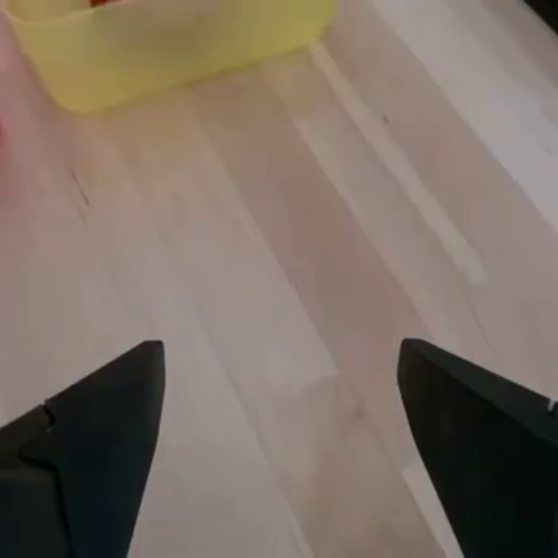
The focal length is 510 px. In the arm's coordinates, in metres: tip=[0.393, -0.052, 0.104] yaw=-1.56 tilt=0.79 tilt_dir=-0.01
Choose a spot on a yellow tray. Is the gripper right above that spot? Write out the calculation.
Yellow tray: pixel (113, 51)
Spot straight below the gripper: (260, 435)
Gap right in the picture ~ -0.072 m
Gap up in the picture ~ 0.175 m
Picture right, in the arm's axes = (cos(yaw), sin(yaw)) = (cos(-1.56), sin(-1.56)) = (0.011, -1.000)
Picture up, in the arm's axes = (-sin(yaw), cos(yaw)) = (1.000, 0.011)
Move = gap right * picture right + gap up * picture up = -0.072 * (0.011, -1.000) + 0.175 * (1.000, 0.011) = (0.174, 0.074) m
Target = tip + move = (0.393, -0.052) + (0.174, 0.074) = (0.567, 0.022) m
Length of the move = sqrt(0.174**2 + 0.074**2) = 0.189 m
Lined up (within 0.02 m)? 0.189 >= 0.02, so no
